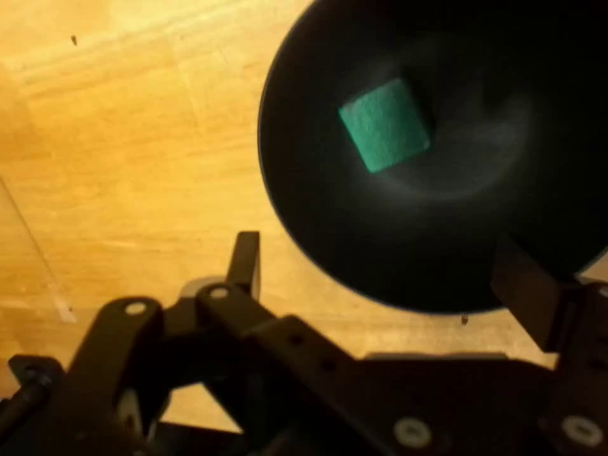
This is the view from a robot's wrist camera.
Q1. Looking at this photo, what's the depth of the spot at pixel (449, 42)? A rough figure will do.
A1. About 26 cm

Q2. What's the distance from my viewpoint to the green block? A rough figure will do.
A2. About 27 cm

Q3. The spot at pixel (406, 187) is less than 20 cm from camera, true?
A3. Nope

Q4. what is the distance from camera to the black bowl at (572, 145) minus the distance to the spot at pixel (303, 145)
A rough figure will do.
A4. About -4 cm

